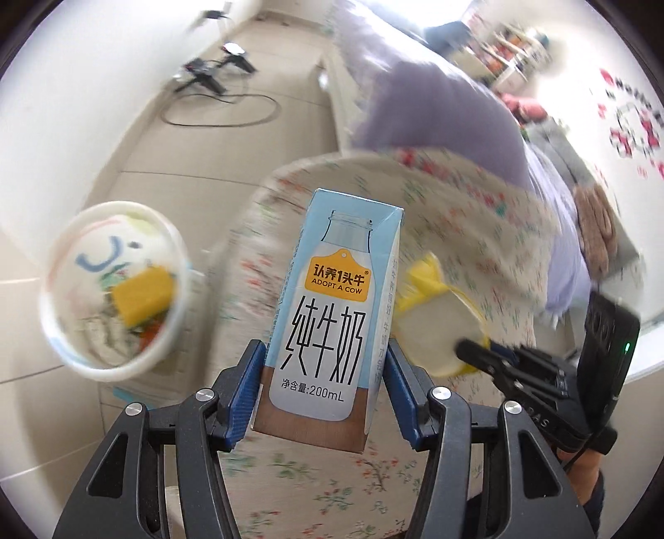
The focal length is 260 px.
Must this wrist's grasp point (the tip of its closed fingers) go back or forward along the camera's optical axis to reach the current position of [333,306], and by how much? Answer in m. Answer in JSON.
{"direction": "back", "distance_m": 0.030}

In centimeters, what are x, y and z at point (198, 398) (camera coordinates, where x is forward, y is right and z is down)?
(7.1, -4.2, 4.0)

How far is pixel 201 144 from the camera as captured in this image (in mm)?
663

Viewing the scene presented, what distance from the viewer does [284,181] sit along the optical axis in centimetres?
28.5

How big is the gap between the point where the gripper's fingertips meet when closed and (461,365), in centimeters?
12.0

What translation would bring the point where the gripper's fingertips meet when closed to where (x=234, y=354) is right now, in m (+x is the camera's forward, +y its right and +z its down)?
(0.073, -0.077, 0.030)

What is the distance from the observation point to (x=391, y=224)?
0.114 m

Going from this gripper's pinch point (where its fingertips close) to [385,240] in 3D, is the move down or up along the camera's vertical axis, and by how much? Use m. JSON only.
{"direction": "up", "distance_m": 0.052}

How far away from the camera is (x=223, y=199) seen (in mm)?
629

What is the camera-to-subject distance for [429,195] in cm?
28.5

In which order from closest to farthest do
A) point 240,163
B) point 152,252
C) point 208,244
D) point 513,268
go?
point 152,252 < point 513,268 < point 208,244 < point 240,163

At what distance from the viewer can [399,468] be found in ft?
0.719

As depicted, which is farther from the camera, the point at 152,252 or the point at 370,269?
the point at 152,252

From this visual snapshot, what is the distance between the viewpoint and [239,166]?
690 mm

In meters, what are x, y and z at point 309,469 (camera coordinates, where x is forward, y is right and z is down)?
(0.188, -0.014, 0.176)

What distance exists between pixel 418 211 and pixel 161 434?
1.083 ft

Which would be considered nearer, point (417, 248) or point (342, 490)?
point (342, 490)

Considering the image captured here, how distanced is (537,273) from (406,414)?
0.540m

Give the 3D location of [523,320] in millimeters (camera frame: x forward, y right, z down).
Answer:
(433, 439, 92)

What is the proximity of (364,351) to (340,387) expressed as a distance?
0.055ft

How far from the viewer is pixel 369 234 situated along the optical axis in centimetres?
11.2

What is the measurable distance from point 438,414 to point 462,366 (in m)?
0.128

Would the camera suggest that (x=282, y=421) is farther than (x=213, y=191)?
No

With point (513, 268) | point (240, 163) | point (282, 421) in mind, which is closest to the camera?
point (282, 421)

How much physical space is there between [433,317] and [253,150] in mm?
778

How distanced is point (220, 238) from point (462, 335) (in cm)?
56.9

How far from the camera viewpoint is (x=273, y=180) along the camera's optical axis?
0.284m
